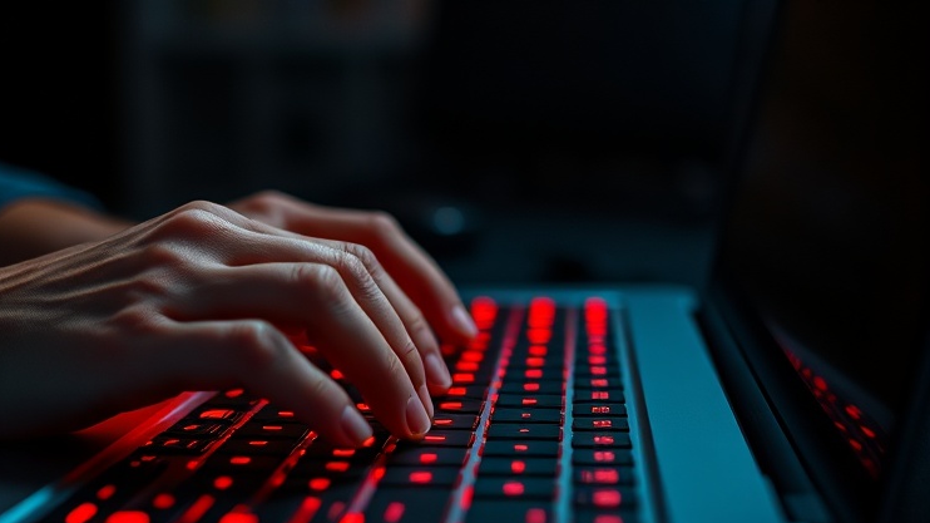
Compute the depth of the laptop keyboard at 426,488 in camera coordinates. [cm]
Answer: Along the camera's viewing axis, the laptop keyboard at 426,488 is 26.9 cm out.
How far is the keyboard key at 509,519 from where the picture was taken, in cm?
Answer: The camera is separated from the keyboard key at 509,519 by 25.3 cm.
